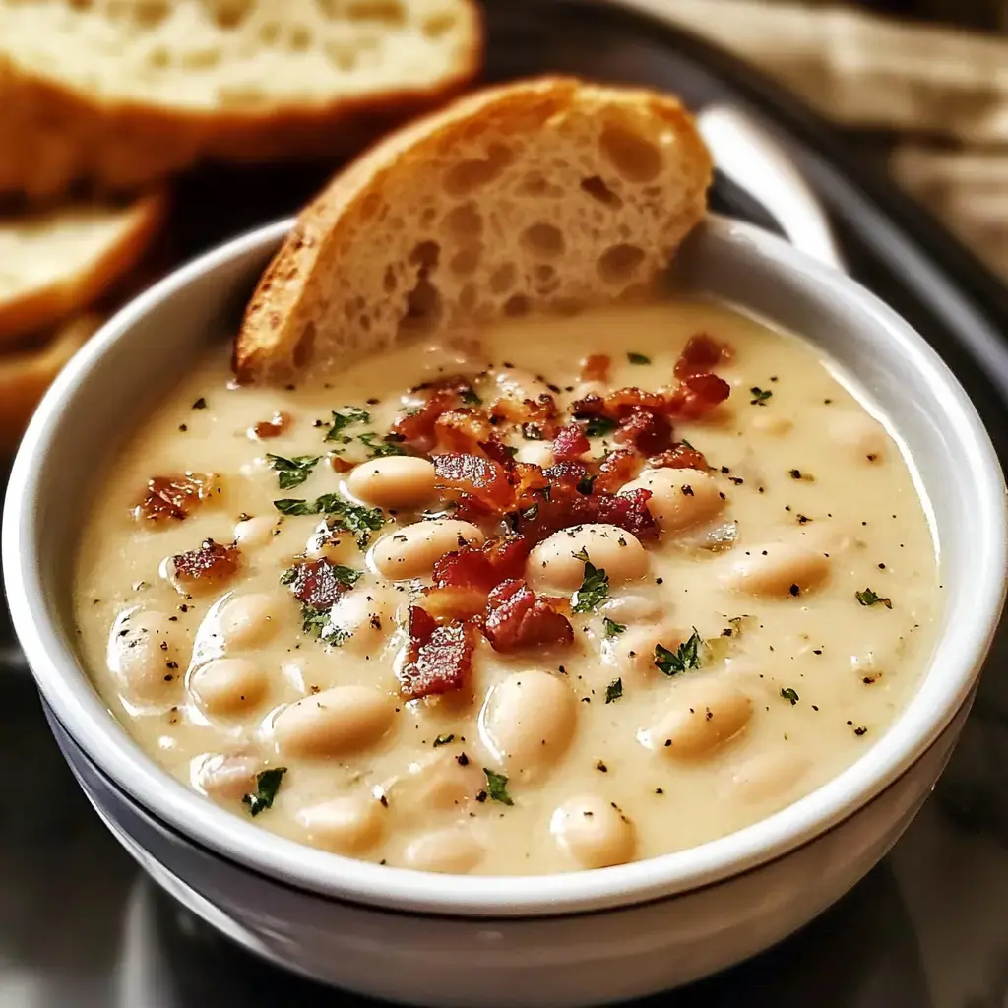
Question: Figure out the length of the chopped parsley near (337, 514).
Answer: 1.8 cm

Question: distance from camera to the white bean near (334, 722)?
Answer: 27.3 cm

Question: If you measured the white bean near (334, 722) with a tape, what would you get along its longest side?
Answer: 1.7 cm

